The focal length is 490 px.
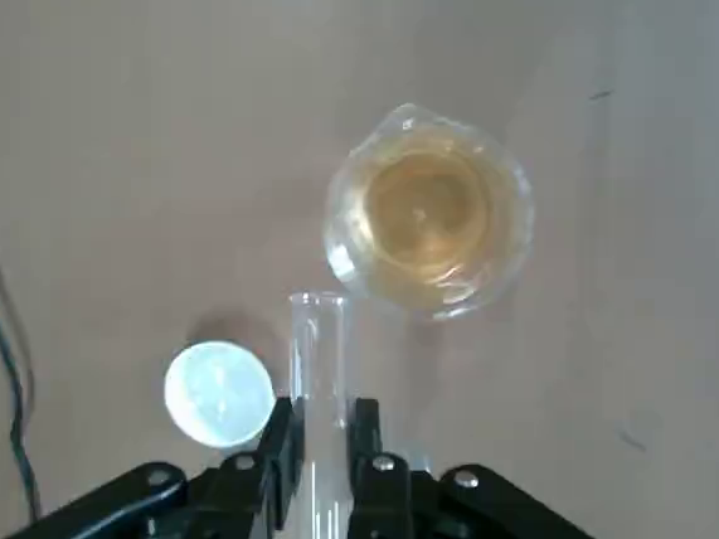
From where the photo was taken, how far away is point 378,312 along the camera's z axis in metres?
0.30

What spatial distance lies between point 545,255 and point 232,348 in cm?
19.0

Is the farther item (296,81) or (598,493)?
(598,493)

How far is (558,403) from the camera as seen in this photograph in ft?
0.98

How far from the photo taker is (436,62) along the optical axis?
10.44 inches

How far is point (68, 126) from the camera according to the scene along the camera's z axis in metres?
0.29

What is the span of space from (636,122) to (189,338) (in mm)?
290

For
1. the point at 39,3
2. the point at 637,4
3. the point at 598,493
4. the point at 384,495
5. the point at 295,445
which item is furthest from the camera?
the point at 598,493

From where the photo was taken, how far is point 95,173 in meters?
0.29

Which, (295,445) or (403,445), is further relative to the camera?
(403,445)

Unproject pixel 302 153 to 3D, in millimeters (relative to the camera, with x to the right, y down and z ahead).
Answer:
(-33, -67, 281)

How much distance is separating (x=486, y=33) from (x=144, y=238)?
0.760 ft

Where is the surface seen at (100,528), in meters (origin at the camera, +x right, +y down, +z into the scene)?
(-0.047, 0.047, 0.088)

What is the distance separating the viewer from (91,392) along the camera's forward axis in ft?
1.06

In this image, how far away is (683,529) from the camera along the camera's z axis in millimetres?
310

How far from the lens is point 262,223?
0.29 meters

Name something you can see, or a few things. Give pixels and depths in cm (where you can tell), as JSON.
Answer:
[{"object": "tube", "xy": [317, 348], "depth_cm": 14.7}, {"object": "dish", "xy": [217, 392], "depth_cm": 29.3}, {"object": "amber beaker", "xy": [428, 214]}]

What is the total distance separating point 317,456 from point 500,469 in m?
0.21
